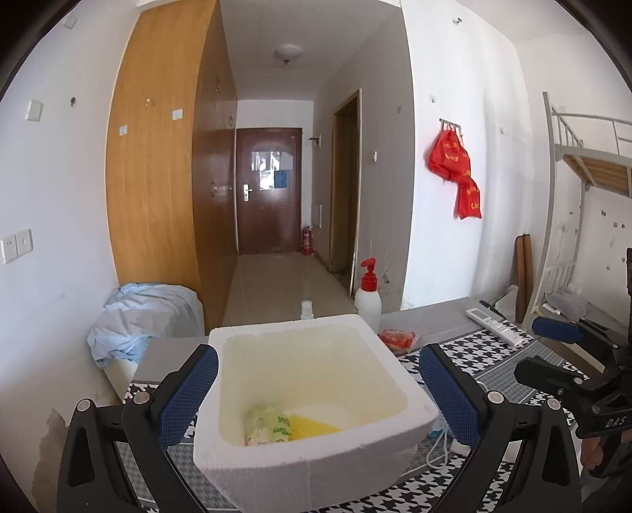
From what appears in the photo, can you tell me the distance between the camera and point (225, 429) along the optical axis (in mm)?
138

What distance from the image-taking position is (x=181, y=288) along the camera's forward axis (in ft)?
4.020

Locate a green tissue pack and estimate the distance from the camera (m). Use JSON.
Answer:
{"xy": [269, 426], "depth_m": 0.240}

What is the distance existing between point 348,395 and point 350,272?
6.990 ft

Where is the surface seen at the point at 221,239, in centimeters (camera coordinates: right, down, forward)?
(-90.4, -32.8, 214.2)

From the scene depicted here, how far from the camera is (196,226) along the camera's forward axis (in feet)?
4.085

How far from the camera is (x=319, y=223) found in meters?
3.394

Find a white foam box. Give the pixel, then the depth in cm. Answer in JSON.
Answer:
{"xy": [316, 454], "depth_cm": 12.1}

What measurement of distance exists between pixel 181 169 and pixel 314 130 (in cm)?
289.1

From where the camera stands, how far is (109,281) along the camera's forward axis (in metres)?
1.040

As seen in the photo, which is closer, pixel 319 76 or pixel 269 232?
pixel 319 76

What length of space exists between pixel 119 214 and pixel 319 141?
2.785 metres

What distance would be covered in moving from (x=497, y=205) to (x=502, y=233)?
0.857 ft

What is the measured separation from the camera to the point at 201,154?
4.141 ft

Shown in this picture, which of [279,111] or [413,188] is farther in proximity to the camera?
[279,111]

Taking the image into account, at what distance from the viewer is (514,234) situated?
1696mm

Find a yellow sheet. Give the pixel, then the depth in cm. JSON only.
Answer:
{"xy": [312, 426], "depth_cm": 26.3}

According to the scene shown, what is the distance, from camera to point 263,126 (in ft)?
10.452

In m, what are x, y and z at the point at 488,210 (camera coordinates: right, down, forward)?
(1.329, -0.502, 1.516)

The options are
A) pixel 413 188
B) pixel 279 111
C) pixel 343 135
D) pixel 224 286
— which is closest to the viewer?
pixel 413 188
